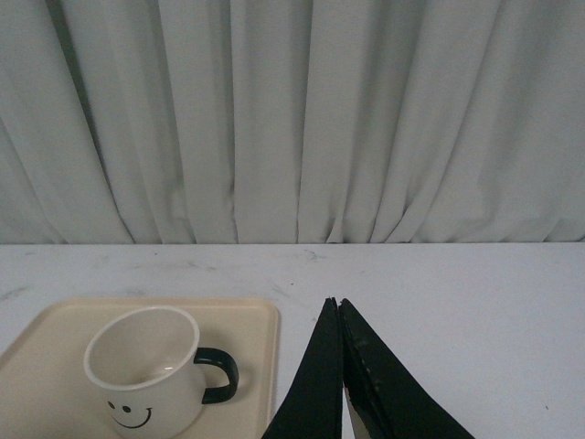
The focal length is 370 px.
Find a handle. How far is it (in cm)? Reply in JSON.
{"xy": [207, 356], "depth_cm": 31.8}
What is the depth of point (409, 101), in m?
0.461
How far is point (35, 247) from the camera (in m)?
0.622
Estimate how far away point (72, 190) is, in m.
0.546
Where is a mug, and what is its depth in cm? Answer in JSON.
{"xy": [143, 358], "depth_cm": 36.8}
